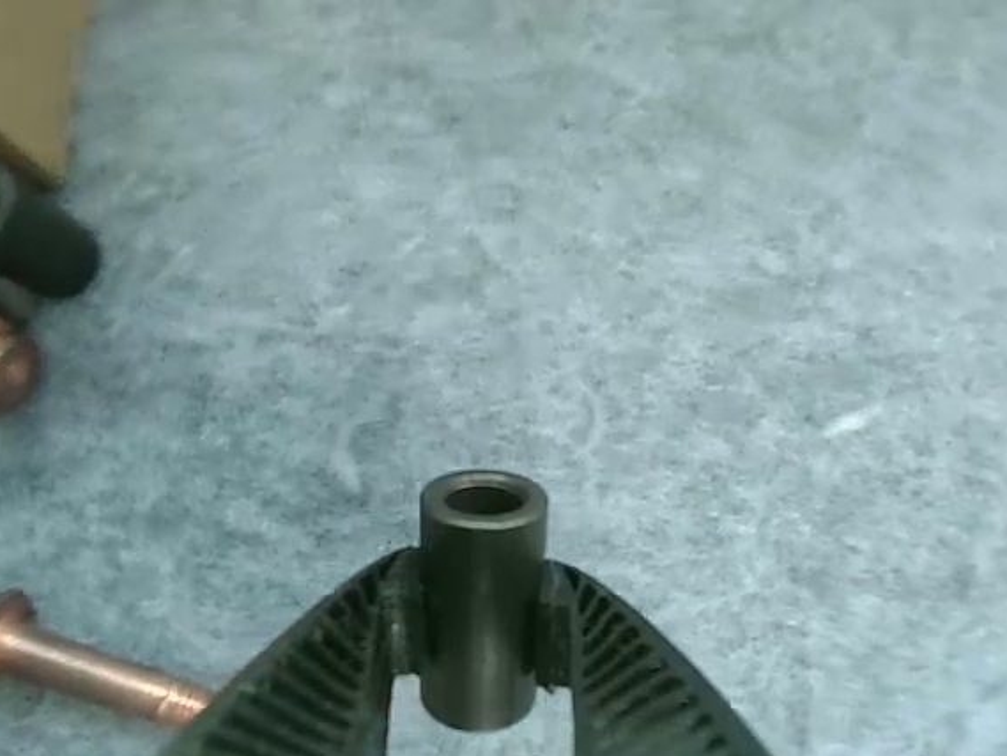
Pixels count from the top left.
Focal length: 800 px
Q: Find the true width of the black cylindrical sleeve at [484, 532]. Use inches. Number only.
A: 0.6
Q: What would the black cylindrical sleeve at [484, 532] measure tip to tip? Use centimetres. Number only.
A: 3.8
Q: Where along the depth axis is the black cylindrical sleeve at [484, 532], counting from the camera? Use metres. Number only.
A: 0.108
